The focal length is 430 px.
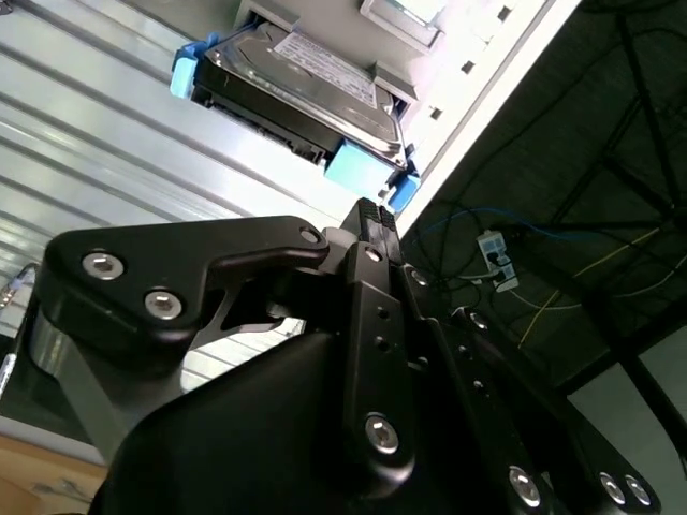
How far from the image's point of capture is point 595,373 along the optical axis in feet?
5.153

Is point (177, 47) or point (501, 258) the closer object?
point (177, 47)

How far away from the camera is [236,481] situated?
56mm

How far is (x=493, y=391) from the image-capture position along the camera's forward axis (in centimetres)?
8.7

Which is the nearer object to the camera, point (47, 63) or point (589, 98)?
point (47, 63)

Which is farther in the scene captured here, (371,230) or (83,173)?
(83,173)

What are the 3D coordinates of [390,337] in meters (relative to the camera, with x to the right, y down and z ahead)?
(0.010, 0.017, 0.089)

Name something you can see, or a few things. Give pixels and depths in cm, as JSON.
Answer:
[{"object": "disk", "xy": [301, 86], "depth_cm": 19.3}]

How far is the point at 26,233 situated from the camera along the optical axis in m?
0.412

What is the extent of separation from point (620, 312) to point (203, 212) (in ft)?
5.041

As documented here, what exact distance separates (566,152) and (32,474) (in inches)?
61.51

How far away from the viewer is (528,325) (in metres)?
1.502

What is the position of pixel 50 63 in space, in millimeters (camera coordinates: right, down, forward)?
(-223, -147, 322)

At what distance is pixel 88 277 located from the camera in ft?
0.226

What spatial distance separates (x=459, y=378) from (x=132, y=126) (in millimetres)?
353

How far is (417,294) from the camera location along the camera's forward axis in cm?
11.8

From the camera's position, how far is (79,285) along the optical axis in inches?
2.64

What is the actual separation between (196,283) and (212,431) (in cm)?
2.9
